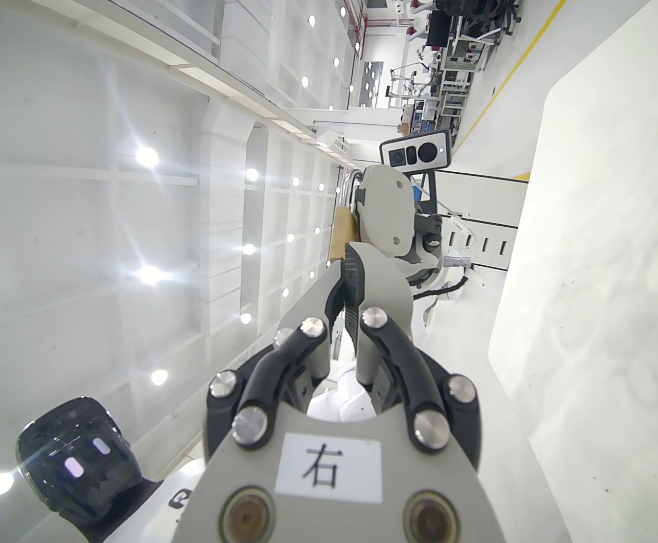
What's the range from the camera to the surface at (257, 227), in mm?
5865 millimeters.
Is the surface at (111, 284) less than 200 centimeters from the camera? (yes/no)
No.
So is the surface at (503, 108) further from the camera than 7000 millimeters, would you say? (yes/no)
No.
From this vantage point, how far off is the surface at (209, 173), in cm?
447.3 centimeters.
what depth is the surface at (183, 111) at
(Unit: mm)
4033 millimeters.
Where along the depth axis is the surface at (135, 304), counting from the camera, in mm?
4087 millimeters.
